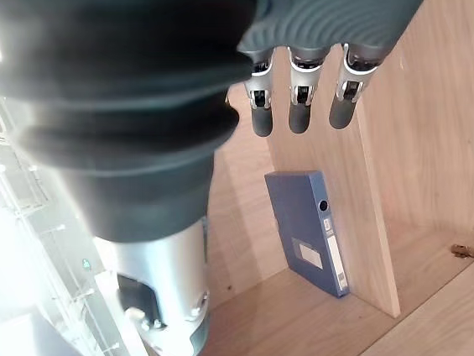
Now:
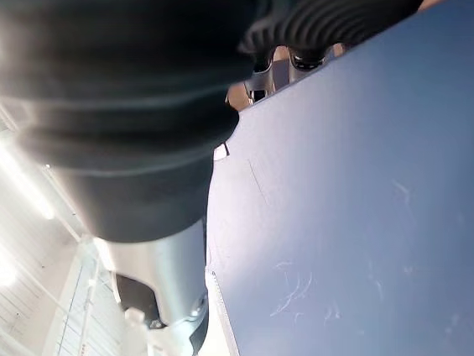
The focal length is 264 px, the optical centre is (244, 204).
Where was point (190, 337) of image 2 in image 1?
on the gripper
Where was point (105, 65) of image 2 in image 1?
on the gripper
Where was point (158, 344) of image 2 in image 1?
on the gripper
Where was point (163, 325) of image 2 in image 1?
on the gripper
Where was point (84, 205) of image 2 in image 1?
on the gripper
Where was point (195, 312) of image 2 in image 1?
on the gripper
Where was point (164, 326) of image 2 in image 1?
on the gripper
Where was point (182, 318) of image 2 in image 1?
on the gripper
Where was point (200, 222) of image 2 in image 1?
on the gripper
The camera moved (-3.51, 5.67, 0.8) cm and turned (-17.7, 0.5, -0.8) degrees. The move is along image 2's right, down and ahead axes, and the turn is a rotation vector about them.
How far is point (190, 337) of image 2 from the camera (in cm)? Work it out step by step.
Same point in image 1: it moves with the camera, so can't triangulate
Depth ~ 8.2 cm
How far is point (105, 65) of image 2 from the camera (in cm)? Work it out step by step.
Same point in image 1: it moves with the camera, so can't triangulate
Depth ~ 4.3 cm
